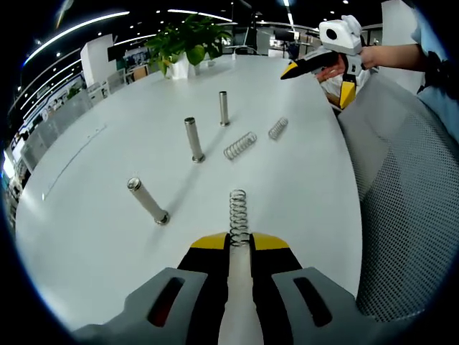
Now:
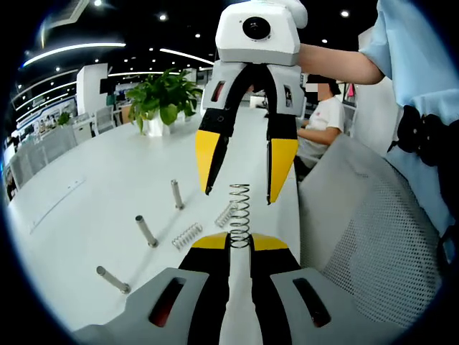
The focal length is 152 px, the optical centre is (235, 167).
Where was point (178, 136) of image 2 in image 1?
[204, 77]
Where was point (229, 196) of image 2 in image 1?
[275, 116]
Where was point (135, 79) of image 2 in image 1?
[144, 42]
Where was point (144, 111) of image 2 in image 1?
[167, 55]
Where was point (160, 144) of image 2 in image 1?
[186, 84]
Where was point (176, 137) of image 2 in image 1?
[202, 78]
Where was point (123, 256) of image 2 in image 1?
[160, 178]
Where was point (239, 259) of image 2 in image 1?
[300, 168]
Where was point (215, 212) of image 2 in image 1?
[265, 127]
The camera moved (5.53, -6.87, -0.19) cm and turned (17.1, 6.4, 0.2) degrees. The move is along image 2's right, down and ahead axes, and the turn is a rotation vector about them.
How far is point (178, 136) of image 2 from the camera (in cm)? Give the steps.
Same point in image 1: (204, 77)
Lens distortion: too large to triangulate
Estimated depth ≈ 62.5 cm
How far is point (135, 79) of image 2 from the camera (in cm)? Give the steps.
Same point in image 1: (144, 42)
Lens distortion: too large to triangulate
Estimated depth ≈ 431.1 cm
